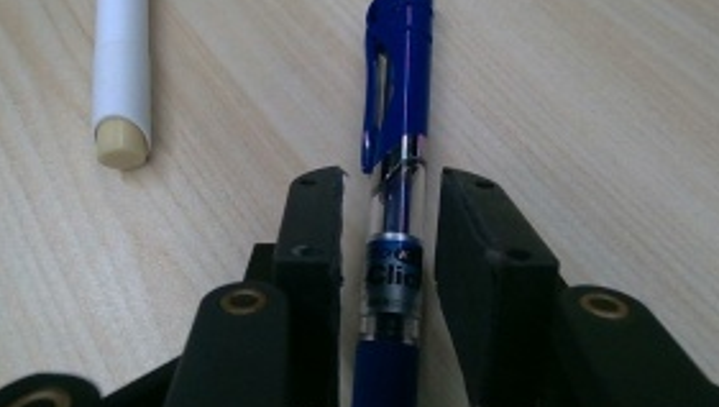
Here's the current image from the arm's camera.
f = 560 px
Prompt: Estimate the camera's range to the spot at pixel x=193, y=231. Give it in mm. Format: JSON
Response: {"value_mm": 121}

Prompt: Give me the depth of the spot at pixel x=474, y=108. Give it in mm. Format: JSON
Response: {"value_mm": 132}

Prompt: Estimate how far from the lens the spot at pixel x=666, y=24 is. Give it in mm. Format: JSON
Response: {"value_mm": 141}

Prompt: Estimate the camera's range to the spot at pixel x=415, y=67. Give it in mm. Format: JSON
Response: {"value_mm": 125}

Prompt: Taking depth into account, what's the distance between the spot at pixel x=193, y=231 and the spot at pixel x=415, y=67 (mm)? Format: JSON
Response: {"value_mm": 62}

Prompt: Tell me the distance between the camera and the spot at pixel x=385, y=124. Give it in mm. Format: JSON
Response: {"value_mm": 123}

